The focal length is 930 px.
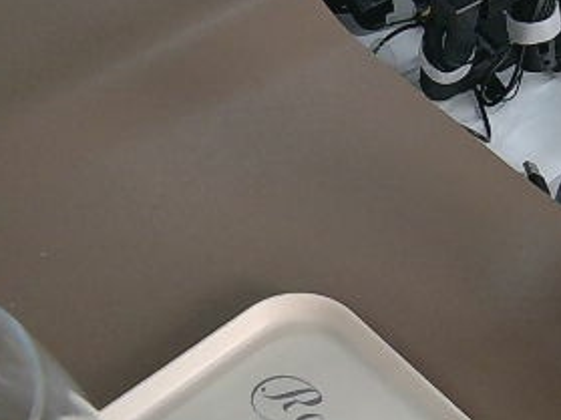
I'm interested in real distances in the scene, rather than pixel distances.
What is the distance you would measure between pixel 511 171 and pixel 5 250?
267 mm

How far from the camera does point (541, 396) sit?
407 mm

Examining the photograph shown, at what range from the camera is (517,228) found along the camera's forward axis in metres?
0.473

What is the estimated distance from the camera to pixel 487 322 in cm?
43.6

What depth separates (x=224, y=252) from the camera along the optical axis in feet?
1.566

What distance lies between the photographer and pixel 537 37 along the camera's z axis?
62.2 cm

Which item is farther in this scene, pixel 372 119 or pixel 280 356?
pixel 372 119

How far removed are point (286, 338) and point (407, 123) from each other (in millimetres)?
159

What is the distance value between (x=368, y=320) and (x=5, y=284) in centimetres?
17.9

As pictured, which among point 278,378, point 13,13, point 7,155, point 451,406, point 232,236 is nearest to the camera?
point 451,406

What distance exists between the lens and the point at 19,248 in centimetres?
48.9

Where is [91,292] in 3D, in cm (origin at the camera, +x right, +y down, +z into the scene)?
(-9.1, 4.1, 46.7)

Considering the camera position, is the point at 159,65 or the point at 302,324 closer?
the point at 302,324

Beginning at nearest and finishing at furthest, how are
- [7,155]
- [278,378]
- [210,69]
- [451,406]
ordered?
[451,406]
[278,378]
[7,155]
[210,69]

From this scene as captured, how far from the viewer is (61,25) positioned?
1.991ft

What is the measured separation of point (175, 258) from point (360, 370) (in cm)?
11.5

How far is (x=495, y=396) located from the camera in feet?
1.341

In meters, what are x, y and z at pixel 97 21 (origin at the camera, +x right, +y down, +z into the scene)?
(-0.112, -0.117, 0.608)

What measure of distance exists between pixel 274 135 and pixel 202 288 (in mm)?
111

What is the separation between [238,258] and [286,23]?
0.188 meters

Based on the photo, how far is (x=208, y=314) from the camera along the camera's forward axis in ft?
1.485

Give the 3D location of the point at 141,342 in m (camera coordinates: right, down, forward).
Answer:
(-0.065, 0.063, 0.445)

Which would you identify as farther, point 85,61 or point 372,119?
point 85,61
